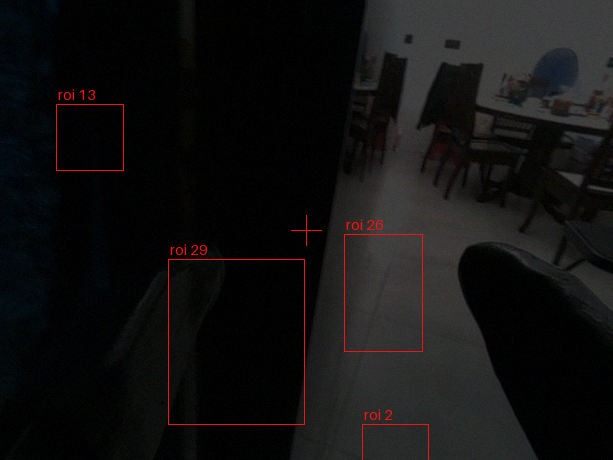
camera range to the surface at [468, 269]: 10.2 cm
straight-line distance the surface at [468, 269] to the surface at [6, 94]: 15.2 cm
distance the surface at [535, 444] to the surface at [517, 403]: 0.9 cm
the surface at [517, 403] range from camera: 7.9 cm
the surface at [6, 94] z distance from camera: 12.4 cm
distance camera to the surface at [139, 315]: 6.3 cm
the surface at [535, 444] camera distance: 7.0 cm
